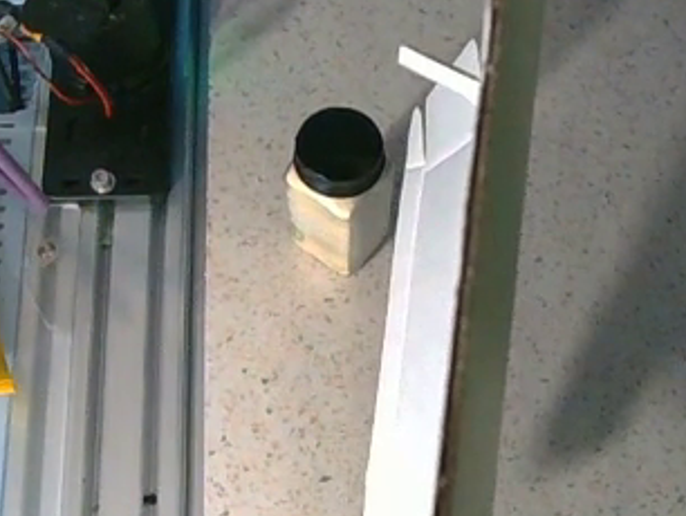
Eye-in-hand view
gripper opening for the bottle: 2 inches
the bottle depth: 16 inches
